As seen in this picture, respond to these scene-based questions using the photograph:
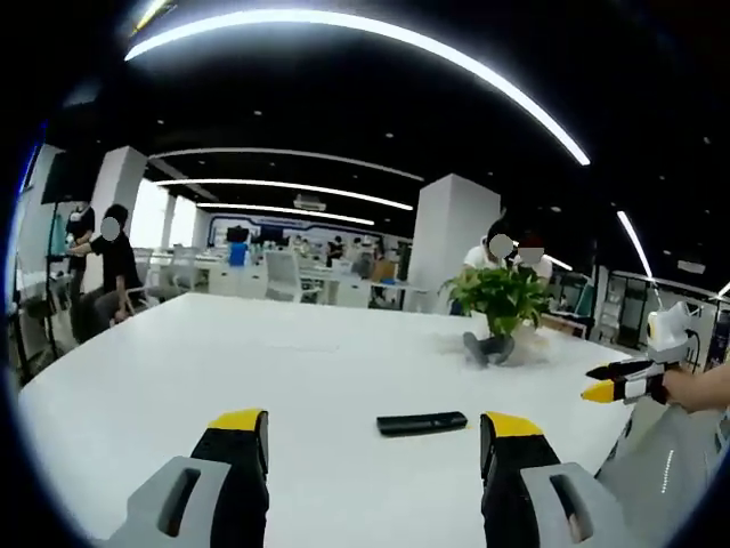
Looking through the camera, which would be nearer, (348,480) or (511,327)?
(348,480)

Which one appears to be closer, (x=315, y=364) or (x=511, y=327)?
(x=315, y=364)

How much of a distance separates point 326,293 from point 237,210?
3326 mm

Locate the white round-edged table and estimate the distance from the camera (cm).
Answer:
(228, 367), 40.2 cm

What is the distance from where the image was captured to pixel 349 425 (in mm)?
319

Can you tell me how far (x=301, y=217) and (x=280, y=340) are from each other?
4453 millimetres

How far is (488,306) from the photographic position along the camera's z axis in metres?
0.709

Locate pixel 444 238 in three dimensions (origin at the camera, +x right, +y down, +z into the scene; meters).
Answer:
(0.911, -0.741, 3.119)

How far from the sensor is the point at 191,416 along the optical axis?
231 mm

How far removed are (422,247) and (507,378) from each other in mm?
3270

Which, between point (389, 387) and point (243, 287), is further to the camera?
point (243, 287)

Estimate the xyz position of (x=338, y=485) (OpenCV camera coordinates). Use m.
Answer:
(-0.042, 0.211, 0.199)

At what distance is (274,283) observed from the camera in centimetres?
214.8

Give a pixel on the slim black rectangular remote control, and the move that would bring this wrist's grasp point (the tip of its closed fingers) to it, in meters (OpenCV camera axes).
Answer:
(422, 424), offset (0.072, 0.149, 0.200)

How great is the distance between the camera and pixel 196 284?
206.8cm

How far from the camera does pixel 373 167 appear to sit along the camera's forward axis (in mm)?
3243

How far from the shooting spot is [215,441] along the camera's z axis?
0.218ft

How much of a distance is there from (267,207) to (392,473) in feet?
17.036

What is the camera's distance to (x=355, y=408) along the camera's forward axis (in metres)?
0.366
